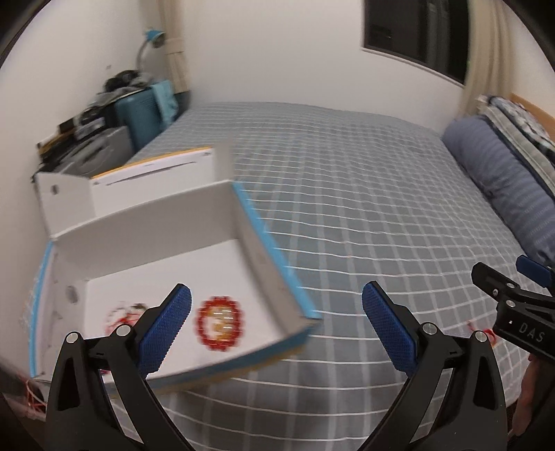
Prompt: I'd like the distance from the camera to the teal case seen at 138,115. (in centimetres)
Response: 69.8 centimetres.

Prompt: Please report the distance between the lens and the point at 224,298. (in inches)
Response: Approximately 11.1 inches.

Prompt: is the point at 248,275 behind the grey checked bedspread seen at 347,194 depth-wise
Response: no

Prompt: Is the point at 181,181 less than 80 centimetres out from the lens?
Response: yes

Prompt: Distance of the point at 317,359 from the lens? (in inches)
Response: 9.0 inches.

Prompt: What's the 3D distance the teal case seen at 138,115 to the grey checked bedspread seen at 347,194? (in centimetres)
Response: That's roughly 90.3 centimetres.

